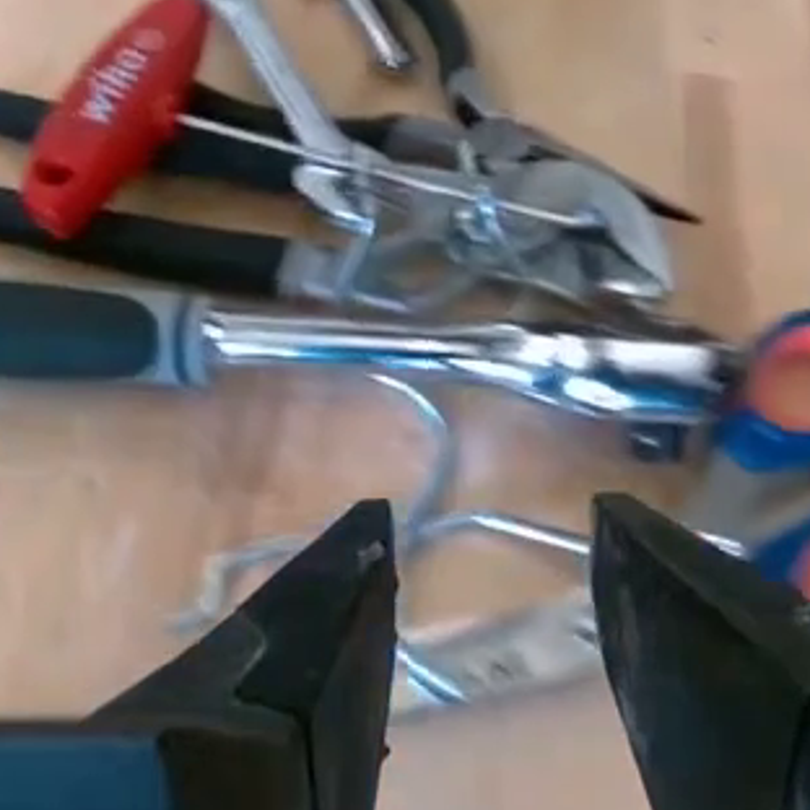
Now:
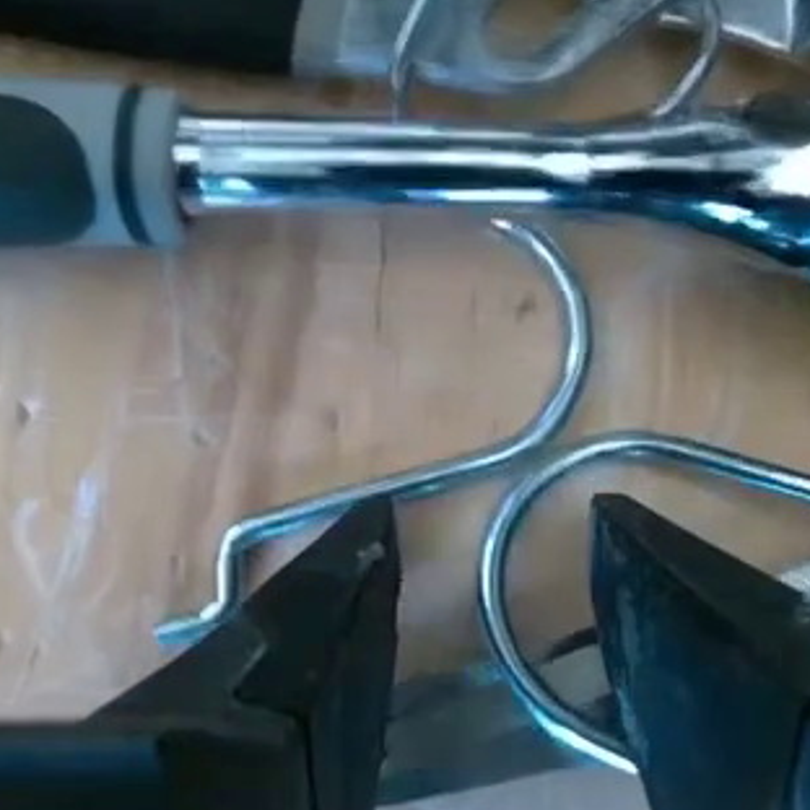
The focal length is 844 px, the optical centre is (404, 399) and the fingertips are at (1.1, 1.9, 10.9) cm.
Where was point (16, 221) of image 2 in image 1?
[110, 364]
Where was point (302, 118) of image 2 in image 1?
[283, 317]
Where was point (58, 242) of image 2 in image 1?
[133, 376]
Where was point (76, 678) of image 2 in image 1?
[109, 647]
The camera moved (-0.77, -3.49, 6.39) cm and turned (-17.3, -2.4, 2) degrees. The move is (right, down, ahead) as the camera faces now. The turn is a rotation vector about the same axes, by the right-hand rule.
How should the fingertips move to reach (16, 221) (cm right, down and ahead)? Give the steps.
Same point in image 1: (110, 364)
Lens distortion: small
With the camera's turn undone = (110, 364) rotated by (17.3, 2.4, -2) degrees = (128, 110)
Parallax in x = 128 - 16 = 112 px
Pixels from centre = 128 - 404 = -276 px
Depth = (focal length * move right - pixels from centre * move ahead) / parallax = (844 * (-0.77) - (-276) * 6.39) / 112 = (-649.88 - (-1763.64)) / 112 = 1113.76 / 112 = 9.9 cm
Right of the camera = (x - centre x) * depth / focal length = (16 - 404) * 9.9 / 844 = -4.6 cm
Down from the camera = (y - centre y) * depth / focal length = (221 - 399) * 9.9 / 844 = -2.1 cm
From the fingertips = (right, down, depth) - fingertips = (-4.6, -2.1, 9.9) - (1.1, 1.9, 10.9) = (-5.7, -4.0, -1.0) cm
Between the fingers? no
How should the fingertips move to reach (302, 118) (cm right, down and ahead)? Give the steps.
Same point in image 1: (283, 317)
Lens distortion: small
With the camera's turn undone = (283, 317) rotated by (17.3, 2.4, -2) degrees = (303, 49)
Parallax in y = 49 - 118 = -69 px
Pixels from centre = 49 - 399 = -350 px
Depth = (focal length * move down - pixels from centre * move ahead) / parallax = (844 * (-3.49) - (-350) * 6.39) / (-69) = (-2945.56 - (-2236.5)) / (-69) = -709.06 / (-69) = 10.3 cm
Right of the camera = (x - centre x) * depth / focal length = (302 - 404) * 10.3 / 844 = -1.2 cm
Down from the camera = (y - centre y) * depth / focal length = (118 - 399) * 10.3 / 844 = -3.4 cm
From the fingertips = (right, down, depth) - fingertips = (-1.2, -3.4, 10.3) - (1.1, 1.9, 10.9) = (-2.3, -5.3, -0.6) cm
Between the fingers? no
